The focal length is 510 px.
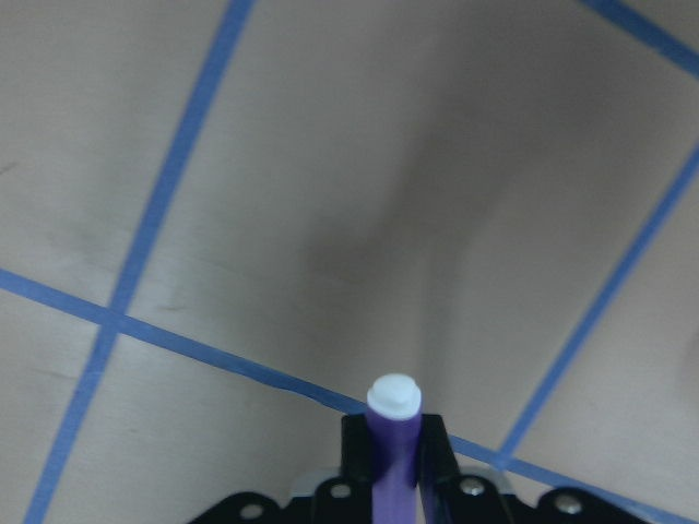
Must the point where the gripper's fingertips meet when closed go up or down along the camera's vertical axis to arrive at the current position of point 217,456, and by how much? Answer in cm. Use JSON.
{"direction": "down", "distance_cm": 5.4}

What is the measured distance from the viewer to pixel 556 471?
0.32 meters

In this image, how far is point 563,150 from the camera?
0.857ft

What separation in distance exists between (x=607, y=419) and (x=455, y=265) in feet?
0.48

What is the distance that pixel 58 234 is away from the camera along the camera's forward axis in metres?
0.25

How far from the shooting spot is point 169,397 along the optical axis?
0.917ft

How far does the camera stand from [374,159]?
25.3 centimetres

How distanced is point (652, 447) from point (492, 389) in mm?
120

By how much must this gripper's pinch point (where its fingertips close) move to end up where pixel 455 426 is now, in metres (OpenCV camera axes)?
(0.050, 0.040, 0.143)

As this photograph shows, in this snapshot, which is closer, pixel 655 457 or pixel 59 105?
pixel 59 105

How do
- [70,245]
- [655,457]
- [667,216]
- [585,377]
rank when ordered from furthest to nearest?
1. [655,457]
2. [585,377]
3. [667,216]
4. [70,245]

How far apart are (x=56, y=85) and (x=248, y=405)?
0.19 m

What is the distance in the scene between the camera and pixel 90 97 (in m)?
0.23

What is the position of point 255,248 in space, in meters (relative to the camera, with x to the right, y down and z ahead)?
(-0.050, -0.008, 0.260)

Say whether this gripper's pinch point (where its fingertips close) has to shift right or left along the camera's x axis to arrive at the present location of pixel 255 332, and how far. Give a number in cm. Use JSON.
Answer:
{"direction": "left", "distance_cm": 6.5}

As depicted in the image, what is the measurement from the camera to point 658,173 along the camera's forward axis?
270 millimetres

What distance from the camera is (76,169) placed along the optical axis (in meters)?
0.24

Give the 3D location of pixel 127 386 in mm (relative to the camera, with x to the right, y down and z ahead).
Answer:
(-122, 67, 275)

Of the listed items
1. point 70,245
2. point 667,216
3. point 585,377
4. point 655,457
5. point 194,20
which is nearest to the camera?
point 194,20

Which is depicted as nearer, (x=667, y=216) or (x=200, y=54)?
(x=200, y=54)

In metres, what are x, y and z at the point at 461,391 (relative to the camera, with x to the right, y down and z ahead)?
(0.064, 0.075, 0.297)

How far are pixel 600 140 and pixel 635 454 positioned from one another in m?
0.20

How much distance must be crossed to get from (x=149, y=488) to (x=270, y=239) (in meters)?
0.17

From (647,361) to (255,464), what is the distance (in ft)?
0.79

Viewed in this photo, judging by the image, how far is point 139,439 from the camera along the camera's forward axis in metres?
0.28

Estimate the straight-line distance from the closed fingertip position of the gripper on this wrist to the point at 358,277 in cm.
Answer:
12.1

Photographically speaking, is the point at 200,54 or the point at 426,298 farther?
the point at 426,298
